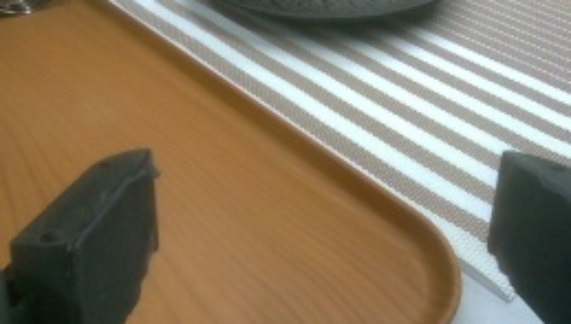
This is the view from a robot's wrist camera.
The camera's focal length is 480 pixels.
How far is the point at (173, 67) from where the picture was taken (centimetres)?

27.8

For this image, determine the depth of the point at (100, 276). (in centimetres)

7.0

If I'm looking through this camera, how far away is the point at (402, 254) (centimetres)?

19.0

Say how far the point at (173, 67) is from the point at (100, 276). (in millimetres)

223

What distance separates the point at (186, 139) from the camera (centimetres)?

23.4

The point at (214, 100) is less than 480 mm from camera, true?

Yes

